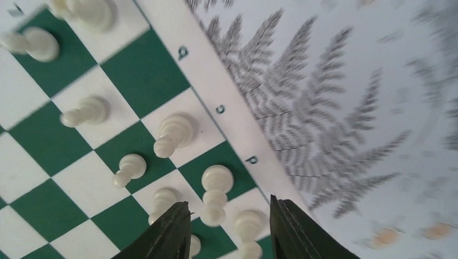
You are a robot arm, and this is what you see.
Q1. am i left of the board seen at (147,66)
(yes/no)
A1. No

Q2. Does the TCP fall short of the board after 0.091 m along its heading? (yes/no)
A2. No

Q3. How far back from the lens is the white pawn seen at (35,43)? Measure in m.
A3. It's 0.115 m away.

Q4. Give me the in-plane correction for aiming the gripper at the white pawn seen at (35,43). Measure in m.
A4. 0.101 m left and 0.062 m up in the gripper frame.

